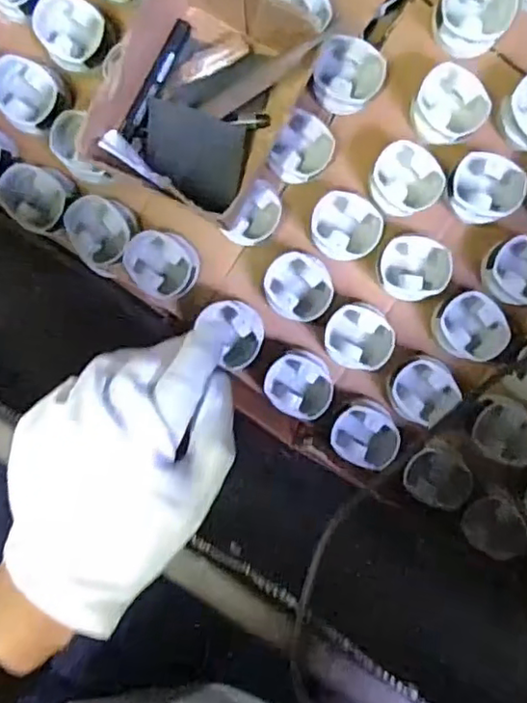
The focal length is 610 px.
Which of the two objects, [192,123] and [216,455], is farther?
[192,123]

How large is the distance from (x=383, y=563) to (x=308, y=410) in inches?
7.20

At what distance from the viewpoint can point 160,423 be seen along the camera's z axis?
0.962ft

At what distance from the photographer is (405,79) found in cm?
69.7

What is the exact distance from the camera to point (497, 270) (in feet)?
2.17

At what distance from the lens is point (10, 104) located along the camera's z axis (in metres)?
0.66

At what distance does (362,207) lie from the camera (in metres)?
0.66

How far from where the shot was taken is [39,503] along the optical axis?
0.30m

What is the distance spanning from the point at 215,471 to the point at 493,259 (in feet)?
1.57

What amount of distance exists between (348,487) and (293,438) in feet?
0.27

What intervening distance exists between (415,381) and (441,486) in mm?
122

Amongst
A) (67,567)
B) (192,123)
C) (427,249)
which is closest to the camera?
(67,567)

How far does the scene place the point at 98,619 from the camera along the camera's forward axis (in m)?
0.30

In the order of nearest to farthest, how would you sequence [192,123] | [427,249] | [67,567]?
[67,567] → [192,123] → [427,249]

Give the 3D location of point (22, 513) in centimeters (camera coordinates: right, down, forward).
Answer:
(-12.1, 8.1, 30.8)

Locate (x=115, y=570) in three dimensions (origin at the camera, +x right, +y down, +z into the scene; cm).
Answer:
(-7.0, 10.3, 28.9)

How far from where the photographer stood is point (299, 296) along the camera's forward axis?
2.250 ft

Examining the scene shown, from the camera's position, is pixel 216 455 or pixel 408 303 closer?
pixel 216 455

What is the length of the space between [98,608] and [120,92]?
0.48 meters

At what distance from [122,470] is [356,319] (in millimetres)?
446

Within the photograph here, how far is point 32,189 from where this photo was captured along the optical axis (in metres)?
0.68

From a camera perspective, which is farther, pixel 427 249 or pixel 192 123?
pixel 427 249

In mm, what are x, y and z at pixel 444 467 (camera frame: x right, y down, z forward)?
(206, 131, 688)
